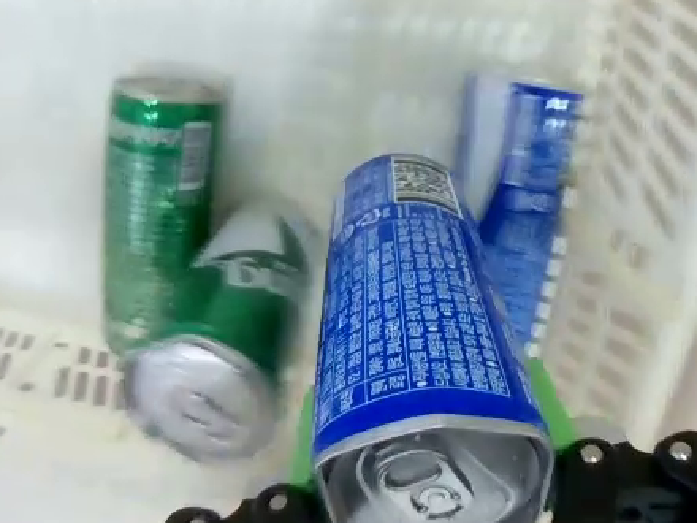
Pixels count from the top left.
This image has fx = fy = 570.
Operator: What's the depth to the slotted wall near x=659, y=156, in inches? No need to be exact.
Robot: 7 in.
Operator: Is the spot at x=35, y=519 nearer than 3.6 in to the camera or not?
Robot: Nope.
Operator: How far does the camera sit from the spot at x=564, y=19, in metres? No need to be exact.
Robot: 0.25 m.
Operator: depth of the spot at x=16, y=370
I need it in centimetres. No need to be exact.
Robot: 27 cm.
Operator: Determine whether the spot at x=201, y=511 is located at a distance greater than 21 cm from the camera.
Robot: Nope.
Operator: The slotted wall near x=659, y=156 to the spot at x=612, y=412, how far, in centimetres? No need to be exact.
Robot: 9 cm.
